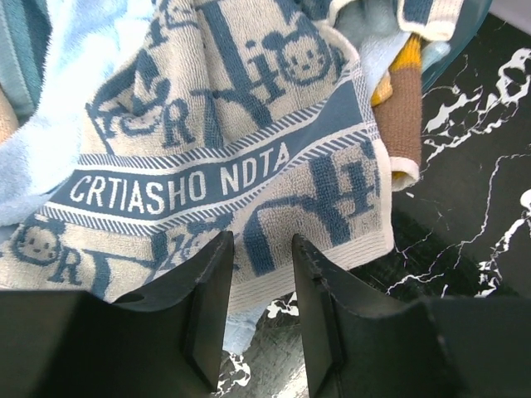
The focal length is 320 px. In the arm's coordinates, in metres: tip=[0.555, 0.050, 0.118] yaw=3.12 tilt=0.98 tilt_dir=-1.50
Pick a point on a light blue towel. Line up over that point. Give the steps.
Light blue towel: pixel (96, 33)
Going straight down, the gripper lands at: (262, 243)
Offset right in the picture ≈ -0.125 m
Offset up in the picture ≈ 0.142 m
Picture right, in the arm's axes = (cos(yaw), sin(yaw)) = (cos(3.12), sin(3.12)) = (-1.000, 0.022)
Picture up, in the arm's axes = (-sin(yaw), cos(yaw)) = (-0.022, -1.000)
Move = offset right × picture right + offset up × picture up = -0.125 × (-1.000, 0.022) + 0.142 × (-0.022, -1.000) = (0.122, -0.145) m
Target = tip + move = (0.555, 0.050) + (0.122, -0.145) = (0.677, -0.095) m
Length of the move = √(0.122² + (-0.145)²) = 0.189 m
Already lined up (within 0.02 m)? 0.189 ≥ 0.02, so no
